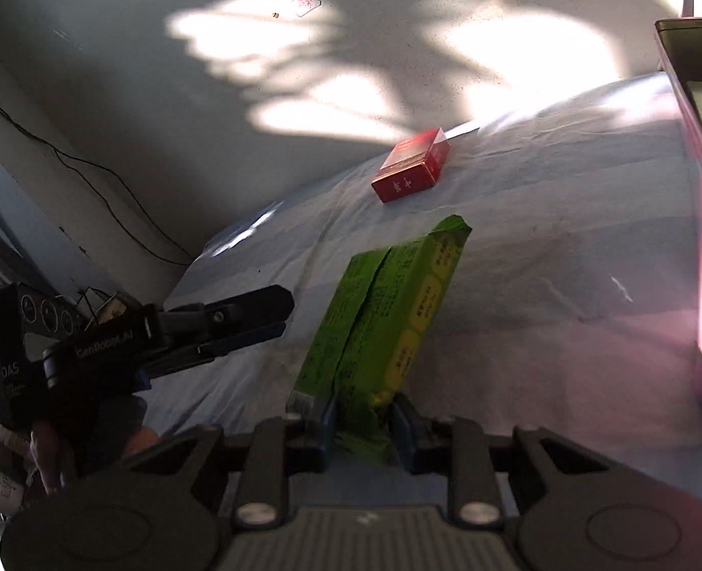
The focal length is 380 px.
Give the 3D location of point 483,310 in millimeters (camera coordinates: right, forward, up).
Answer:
(66, 180, -12)

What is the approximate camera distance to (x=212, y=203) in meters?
0.618

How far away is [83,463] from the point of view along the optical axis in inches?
5.93

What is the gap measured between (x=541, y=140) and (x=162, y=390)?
429mm

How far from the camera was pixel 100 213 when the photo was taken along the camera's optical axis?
2.095ft

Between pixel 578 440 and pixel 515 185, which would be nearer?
pixel 578 440

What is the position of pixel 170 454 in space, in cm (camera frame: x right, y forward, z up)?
(-4.3, 7.5, -3.9)

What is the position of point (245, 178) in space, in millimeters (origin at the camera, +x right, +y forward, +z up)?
(-166, 560, 168)

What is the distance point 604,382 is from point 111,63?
2.276 ft

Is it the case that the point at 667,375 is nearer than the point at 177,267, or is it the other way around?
the point at 667,375

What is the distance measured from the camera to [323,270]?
1.014 ft

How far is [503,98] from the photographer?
0.352 m

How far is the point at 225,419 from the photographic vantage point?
0.807 feet

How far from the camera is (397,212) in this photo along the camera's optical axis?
0.306 meters

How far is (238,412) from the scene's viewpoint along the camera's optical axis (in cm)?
24.2

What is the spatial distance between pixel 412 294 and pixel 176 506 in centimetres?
9.8

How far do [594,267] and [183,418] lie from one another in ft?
1.033

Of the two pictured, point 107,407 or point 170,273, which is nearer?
point 107,407

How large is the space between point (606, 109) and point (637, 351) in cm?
24.4

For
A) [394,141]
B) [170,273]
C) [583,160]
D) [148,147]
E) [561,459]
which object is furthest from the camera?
[170,273]

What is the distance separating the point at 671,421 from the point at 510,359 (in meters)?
0.077

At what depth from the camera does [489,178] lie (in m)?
0.263

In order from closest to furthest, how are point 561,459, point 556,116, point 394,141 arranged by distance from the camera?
point 561,459
point 556,116
point 394,141
